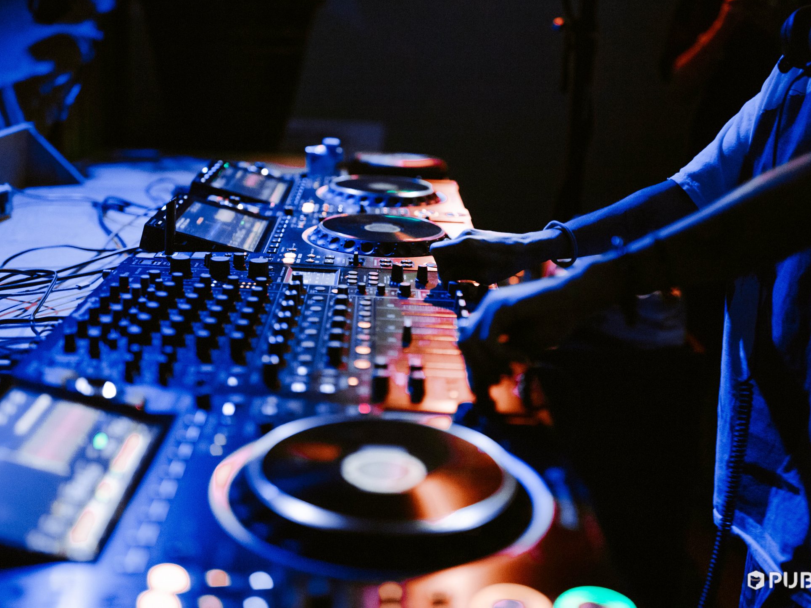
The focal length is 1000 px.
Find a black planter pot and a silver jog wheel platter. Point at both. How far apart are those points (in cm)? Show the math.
Black planter pot: at (214, 68), depth ≈ 202.1 cm
Silver jog wheel platter: at (377, 497), depth ≈ 61.1 cm
Gap across the image ≈ 64.2 cm
Depth gap = 202.1 - 61.1 = 141.0 cm
Total distance = √(gap across the image² + depth gap²) = √(64.2² + 141.0²) = 154.9 cm
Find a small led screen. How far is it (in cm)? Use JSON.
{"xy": [35, 476], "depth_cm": 61.7}
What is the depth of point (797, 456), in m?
0.96
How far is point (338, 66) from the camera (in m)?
2.99
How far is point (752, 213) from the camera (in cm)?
70.5
